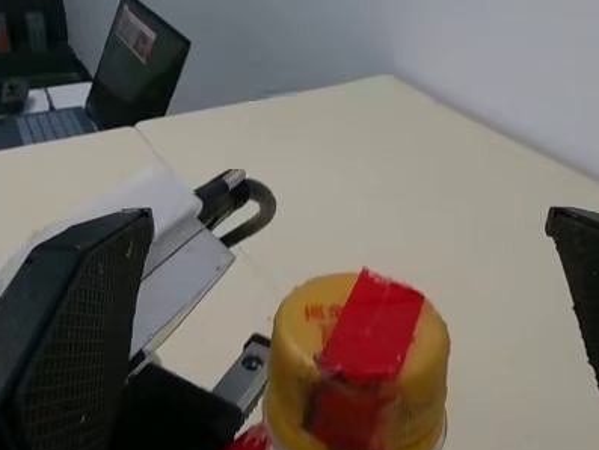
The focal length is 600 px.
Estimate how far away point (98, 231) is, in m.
0.09
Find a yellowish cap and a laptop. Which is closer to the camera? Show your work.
Yellowish cap: at (355, 394), depth ≈ 8.6 cm
Laptop: at (144, 52), depth ≈ 90.6 cm
Compare the depths: 8.6 < 90.6
Answer: yellowish cap
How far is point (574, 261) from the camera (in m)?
0.10
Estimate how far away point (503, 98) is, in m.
0.75
